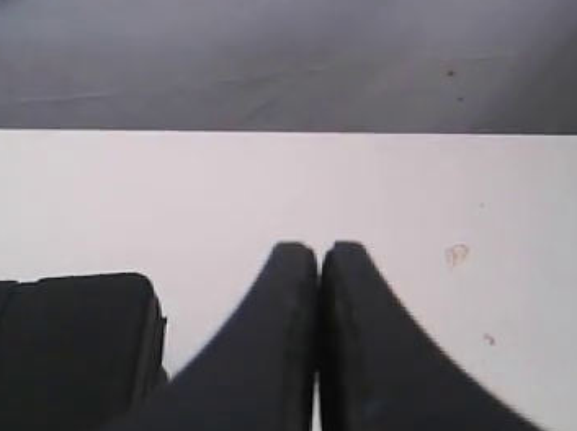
Q: Need depth of the point at (342,106) from the camera. Answer in a sentence.
A: The distance between the lens and the point at (342,106) is 92.4 cm.
Q: Need depth of the point at (540,351) from the camera. Answer in a sentence.
A: The distance between the lens and the point at (540,351) is 46.3 cm.
Q: Need depth of the point at (533,402) from the camera. Answer in a sentence.
A: The distance between the lens and the point at (533,402) is 43.9 cm.
